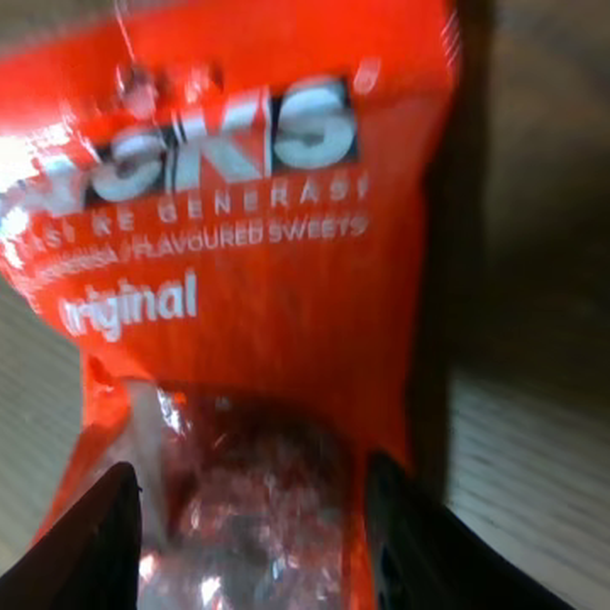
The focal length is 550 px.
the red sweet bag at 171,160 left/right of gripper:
Left
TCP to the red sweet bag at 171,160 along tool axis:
0.030m
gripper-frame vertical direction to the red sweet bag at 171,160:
Up
